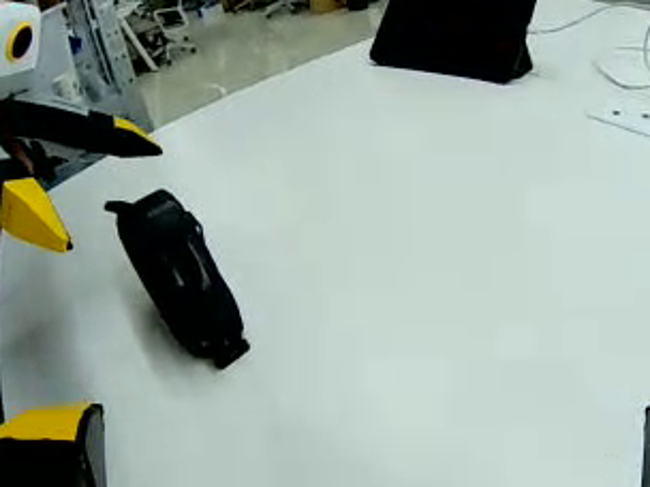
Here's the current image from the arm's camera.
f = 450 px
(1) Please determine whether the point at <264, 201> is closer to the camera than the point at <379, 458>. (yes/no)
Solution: no
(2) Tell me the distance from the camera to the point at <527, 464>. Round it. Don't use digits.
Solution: eighteen centimetres
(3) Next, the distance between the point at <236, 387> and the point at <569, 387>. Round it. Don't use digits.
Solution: eighteen centimetres
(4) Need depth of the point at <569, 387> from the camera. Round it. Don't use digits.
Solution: twenty centimetres
